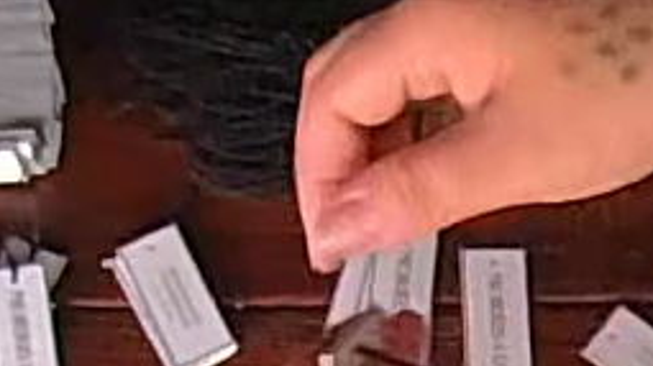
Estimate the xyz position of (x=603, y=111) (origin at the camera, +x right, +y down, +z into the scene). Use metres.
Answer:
(0.062, -0.016, 0.325)

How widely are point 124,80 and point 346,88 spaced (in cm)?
26.4

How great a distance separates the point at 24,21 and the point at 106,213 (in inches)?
3.49

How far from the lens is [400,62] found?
344 mm

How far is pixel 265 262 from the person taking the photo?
56.5cm

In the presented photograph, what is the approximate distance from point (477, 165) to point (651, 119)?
0.041m

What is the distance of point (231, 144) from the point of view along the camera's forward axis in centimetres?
58.4

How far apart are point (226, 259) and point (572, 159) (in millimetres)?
260

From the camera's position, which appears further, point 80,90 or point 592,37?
point 80,90

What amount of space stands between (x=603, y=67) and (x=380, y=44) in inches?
2.16

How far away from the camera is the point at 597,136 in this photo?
1.076ft

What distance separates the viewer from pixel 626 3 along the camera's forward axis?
0.327 metres

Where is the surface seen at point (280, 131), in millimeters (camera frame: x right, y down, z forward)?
(-19, -21, 582)

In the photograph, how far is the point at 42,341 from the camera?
21.72 inches

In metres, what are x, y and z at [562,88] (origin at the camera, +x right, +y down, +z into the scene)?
(0.053, -0.021, 0.324)

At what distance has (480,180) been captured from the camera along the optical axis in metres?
0.330

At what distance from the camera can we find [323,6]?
60.5cm

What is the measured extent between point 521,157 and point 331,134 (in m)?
0.052

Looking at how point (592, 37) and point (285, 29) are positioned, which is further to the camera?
point (285, 29)

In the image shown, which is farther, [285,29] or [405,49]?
[285,29]

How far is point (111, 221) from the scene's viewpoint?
57.9 cm
